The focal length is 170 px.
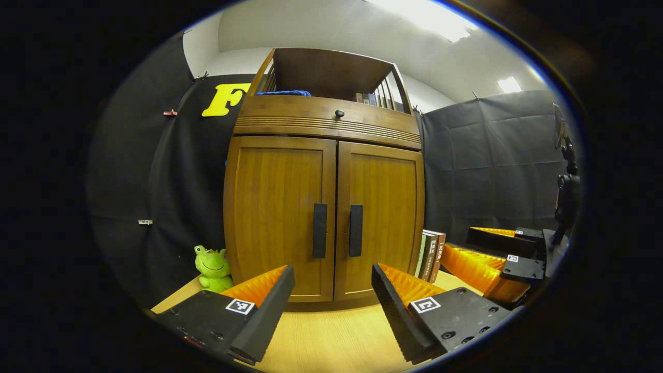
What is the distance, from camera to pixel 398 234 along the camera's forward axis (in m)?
0.443

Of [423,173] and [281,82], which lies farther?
[281,82]

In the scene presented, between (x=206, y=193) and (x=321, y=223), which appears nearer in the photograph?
(x=321, y=223)

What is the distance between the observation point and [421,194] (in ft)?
1.528

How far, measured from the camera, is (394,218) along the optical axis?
0.444 meters

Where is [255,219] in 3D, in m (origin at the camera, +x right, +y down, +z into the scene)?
(-0.184, 0.086, 0.374)

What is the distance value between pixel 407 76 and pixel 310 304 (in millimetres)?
2537

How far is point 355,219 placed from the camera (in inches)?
15.37

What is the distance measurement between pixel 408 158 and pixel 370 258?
14.12 inches

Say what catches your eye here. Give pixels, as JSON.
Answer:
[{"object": "tabletop", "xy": [331, 336]}]

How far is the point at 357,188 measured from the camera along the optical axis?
42.6 centimetres

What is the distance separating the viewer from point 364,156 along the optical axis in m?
0.435

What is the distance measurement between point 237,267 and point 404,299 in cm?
43.3

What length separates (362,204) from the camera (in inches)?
16.77

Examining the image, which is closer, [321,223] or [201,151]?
[321,223]

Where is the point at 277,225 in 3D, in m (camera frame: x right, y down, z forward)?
(-0.127, 0.100, 0.386)

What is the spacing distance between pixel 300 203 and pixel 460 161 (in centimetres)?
115.6

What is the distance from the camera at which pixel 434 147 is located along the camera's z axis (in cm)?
110.9
